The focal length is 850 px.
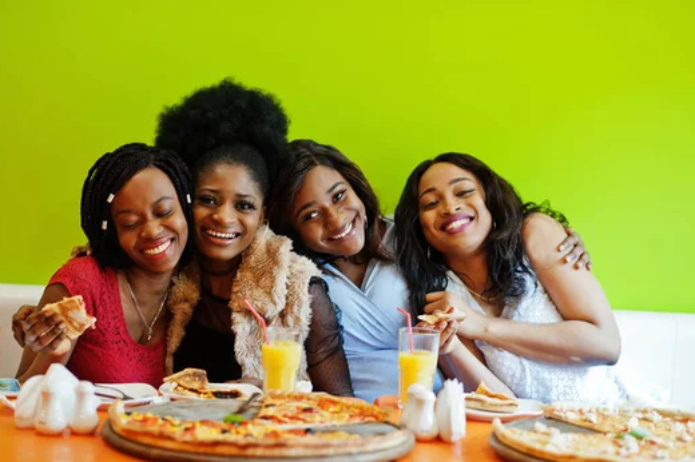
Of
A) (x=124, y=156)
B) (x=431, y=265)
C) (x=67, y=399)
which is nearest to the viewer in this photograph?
(x=67, y=399)

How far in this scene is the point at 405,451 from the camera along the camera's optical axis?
4.48 ft

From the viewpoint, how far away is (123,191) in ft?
7.62

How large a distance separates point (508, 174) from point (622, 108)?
1.60 feet

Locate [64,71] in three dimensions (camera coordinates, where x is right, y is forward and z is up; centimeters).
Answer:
(-104, 313, 59)

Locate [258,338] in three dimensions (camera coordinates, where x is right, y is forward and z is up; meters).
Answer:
(-0.25, 2.38, -0.30)

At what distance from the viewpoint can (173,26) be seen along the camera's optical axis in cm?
313

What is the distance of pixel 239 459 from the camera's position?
4.07 ft

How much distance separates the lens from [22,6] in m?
3.12

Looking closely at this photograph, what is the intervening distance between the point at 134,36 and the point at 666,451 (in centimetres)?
244

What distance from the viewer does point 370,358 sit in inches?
107

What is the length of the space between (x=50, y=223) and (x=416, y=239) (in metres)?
1.38

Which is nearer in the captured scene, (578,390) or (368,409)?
(368,409)

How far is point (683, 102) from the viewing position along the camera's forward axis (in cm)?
321

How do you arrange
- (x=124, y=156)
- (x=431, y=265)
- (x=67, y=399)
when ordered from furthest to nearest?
(x=431, y=265), (x=124, y=156), (x=67, y=399)

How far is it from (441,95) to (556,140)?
465 millimetres

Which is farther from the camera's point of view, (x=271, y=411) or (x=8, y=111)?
(x=8, y=111)

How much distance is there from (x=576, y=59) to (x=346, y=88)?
0.86 meters

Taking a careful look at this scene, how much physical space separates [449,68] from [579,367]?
47.2 inches

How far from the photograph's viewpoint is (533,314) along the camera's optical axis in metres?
2.72

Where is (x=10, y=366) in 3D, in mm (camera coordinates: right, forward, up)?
(-1200, 2994, -482)

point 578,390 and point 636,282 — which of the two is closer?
point 578,390

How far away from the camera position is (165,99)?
3.16 meters
